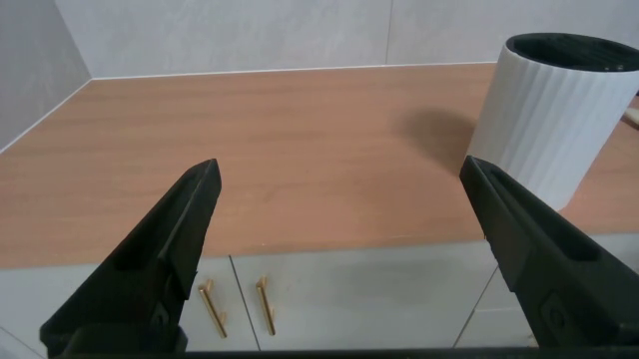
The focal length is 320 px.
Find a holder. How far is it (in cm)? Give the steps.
Position in the image: (554, 114)
Endpoints: (496, 68), (608, 137)
Apparent span = √((608 - 496)² + (137 - 68)²) = 132 px
Actual span ≈ 14.1 cm
Depth = focal length × actual span / apparent span = 320 × 14.1 / 132 = 34.2 cm
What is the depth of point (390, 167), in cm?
52.0
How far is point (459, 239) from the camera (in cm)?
40.9
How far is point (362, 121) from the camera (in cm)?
63.4
